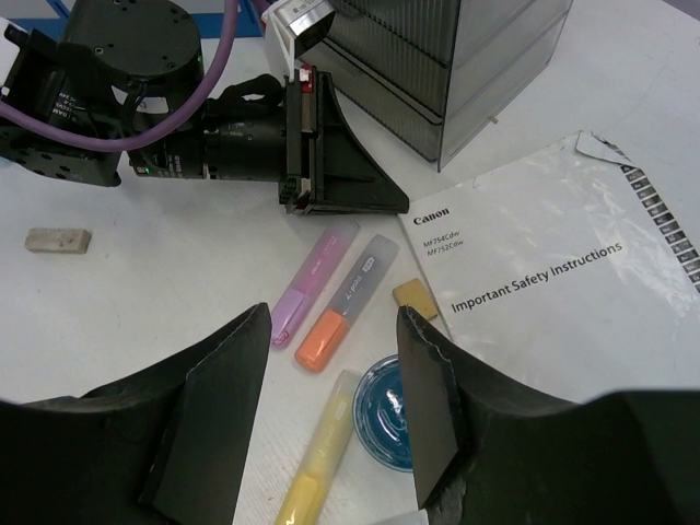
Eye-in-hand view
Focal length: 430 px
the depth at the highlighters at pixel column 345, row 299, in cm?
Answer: That's 33.0 cm.
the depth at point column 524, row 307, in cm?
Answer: That's 32.1 cm.
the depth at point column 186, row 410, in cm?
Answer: That's 7.6 cm.
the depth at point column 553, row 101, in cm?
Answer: That's 38.7 cm.
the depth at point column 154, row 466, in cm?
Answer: That's 6.4 cm.
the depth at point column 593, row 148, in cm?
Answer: That's 36.4 cm.
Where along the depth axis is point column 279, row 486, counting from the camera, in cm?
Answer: It's roughly 29.6 cm from the lens.
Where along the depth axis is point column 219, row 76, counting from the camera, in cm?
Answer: Point column 219, row 76 sits about 24.5 cm away.
